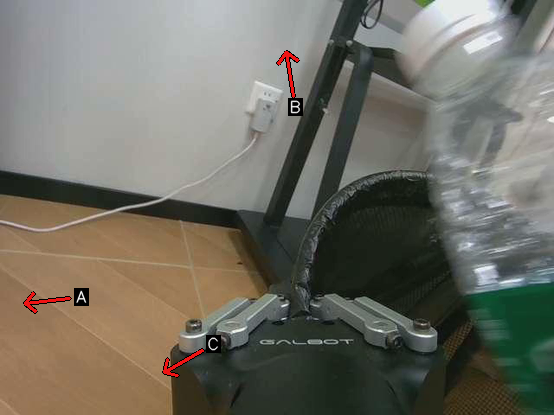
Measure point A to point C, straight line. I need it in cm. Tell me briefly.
Approximately 25.9 centimetres.
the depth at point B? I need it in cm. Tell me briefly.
Depth: 89.3 centimetres.
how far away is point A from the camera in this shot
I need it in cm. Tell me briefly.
Close to 55.6 centimetres.
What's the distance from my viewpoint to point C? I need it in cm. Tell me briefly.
53.0 centimetres or so.
